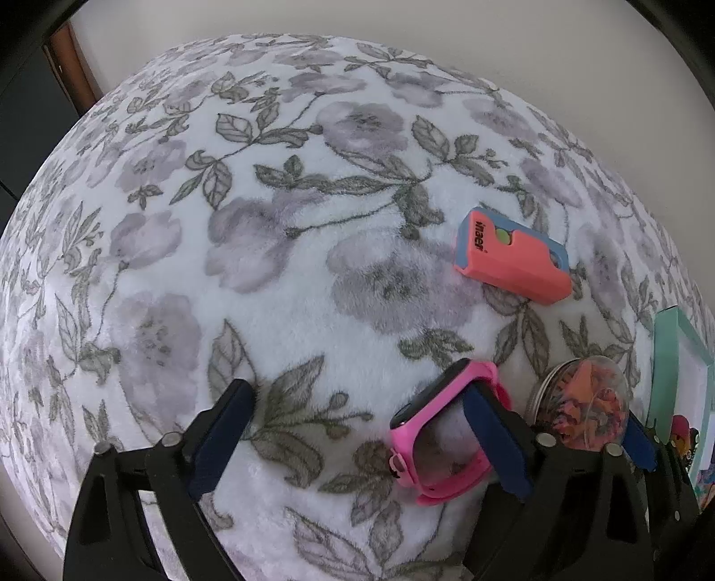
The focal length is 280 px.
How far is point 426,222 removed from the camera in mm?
143

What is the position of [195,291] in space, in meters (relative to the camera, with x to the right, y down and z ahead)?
(-0.082, -0.008, 0.124)

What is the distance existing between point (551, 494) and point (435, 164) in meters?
0.181

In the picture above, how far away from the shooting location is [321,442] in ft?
0.358

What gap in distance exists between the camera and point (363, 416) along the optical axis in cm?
11.4

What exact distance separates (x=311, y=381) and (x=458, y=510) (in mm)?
99

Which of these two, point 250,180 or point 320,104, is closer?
point 250,180

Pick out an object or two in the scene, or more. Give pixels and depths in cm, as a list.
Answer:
- pink watch [440, 431]: 11.3 cm

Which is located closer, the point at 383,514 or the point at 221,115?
the point at 383,514

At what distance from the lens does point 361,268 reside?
0.435 ft

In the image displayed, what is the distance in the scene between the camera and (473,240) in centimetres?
12.0

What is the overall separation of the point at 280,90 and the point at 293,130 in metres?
0.069

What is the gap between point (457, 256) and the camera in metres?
0.135

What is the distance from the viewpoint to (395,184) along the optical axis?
0.490ft

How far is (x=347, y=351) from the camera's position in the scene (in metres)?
0.121

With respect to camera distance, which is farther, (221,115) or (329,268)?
(221,115)

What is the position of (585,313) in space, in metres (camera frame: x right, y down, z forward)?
(0.152, 0.004, 0.136)

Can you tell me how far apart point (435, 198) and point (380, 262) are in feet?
0.186
